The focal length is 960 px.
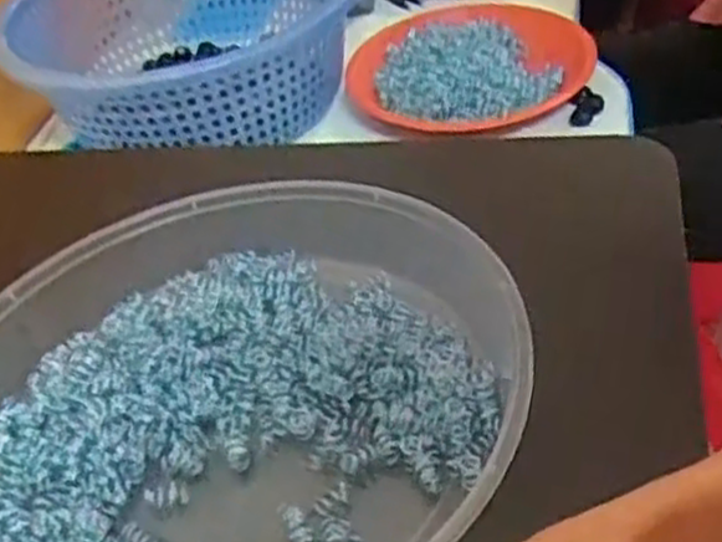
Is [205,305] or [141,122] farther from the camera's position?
[141,122]

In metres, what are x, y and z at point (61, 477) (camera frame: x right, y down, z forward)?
(-0.113, 0.078, 0.384)

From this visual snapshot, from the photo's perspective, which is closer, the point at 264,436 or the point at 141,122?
the point at 264,436

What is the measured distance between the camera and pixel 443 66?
75.0 centimetres

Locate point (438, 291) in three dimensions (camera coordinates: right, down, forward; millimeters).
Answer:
(34, 9, 426)

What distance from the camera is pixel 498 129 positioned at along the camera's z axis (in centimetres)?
68.6

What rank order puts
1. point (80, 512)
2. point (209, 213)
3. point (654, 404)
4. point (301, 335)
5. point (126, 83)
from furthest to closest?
point (654, 404), point (126, 83), point (209, 213), point (301, 335), point (80, 512)

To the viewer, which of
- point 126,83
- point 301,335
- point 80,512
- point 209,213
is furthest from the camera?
point 126,83

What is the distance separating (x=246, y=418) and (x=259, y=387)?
16 mm

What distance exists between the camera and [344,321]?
42.2 centimetres

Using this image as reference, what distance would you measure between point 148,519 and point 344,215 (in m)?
0.16

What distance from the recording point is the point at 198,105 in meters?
0.68

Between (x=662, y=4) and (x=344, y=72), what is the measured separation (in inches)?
14.64

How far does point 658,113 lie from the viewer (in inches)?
41.56

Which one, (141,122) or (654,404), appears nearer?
(141,122)

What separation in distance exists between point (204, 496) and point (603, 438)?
51.7 cm

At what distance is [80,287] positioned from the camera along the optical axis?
456 millimetres

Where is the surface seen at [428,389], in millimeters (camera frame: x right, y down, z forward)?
(27, 47, 379)

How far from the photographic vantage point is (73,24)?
0.85 m

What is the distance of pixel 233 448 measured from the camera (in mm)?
383

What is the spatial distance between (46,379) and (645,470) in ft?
1.85

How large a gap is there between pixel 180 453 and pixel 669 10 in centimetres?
77.1

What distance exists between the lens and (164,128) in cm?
69.6
